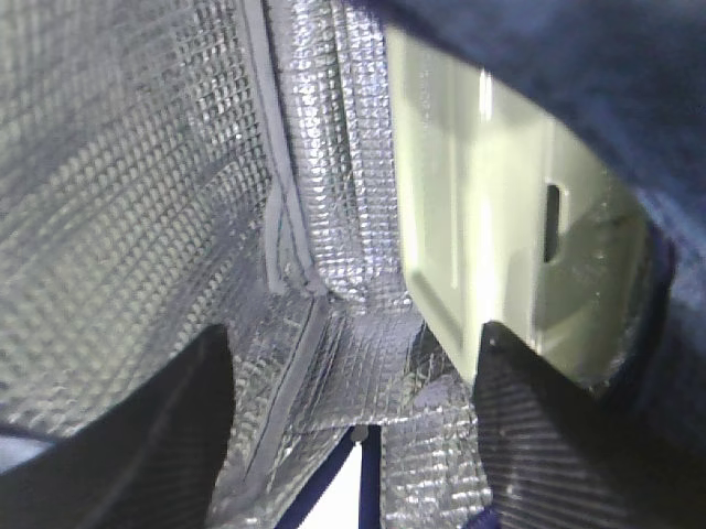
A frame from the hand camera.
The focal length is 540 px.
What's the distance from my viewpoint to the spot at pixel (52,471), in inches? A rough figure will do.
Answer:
Its depth is about 3 in.
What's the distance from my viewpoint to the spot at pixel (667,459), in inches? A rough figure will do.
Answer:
Its depth is about 3 in.
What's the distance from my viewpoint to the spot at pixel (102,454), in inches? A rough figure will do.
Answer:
Its depth is about 3 in.
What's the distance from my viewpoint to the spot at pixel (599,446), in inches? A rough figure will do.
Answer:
Its depth is about 3 in.
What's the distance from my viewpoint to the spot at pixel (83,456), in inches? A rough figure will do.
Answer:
Its depth is about 3 in.
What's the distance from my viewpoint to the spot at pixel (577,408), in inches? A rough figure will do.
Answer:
Its depth is about 3 in.
